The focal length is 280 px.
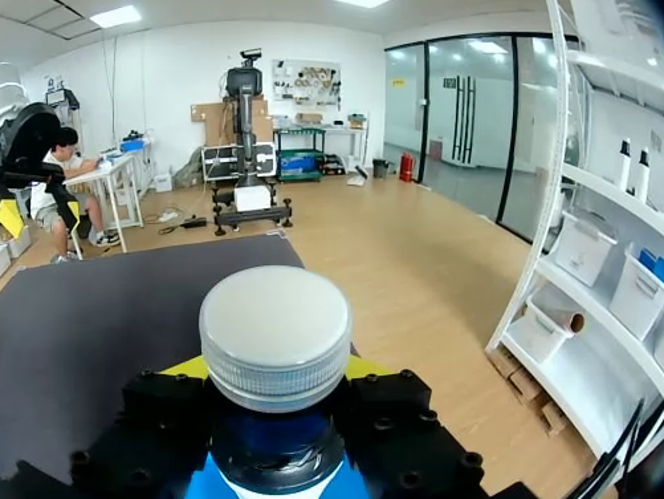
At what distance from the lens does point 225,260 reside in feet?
1.58

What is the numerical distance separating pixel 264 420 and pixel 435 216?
3.08 m

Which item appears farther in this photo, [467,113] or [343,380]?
[467,113]

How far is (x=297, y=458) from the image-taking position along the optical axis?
0.248 ft

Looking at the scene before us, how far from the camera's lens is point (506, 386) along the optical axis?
1.06m

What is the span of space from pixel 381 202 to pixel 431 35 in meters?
2.65

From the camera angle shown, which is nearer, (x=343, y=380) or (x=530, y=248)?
(x=343, y=380)

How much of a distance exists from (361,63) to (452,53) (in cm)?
161.2

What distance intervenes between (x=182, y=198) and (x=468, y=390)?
3333 millimetres

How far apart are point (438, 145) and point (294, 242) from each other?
2628 mm

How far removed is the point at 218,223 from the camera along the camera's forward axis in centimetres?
222.6

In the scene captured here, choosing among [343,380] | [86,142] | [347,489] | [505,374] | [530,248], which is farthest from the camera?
[86,142]

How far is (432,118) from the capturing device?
3.51 metres

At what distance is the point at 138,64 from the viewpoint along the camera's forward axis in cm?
256.1

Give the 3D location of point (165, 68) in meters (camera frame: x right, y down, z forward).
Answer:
(-2.198, -2.571, 2.776)

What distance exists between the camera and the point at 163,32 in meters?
2.50

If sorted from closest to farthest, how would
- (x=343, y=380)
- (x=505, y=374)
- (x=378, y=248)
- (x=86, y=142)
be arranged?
(x=343, y=380)
(x=505, y=374)
(x=378, y=248)
(x=86, y=142)

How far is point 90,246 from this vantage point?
6.039ft

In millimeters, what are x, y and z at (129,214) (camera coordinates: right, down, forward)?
(-2059, -375, 2316)

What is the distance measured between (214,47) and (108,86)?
64.81 inches

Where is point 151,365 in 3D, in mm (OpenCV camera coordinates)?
(-209, 140, 262)

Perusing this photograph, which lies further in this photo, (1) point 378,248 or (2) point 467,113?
(2) point 467,113

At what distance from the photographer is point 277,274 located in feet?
0.29
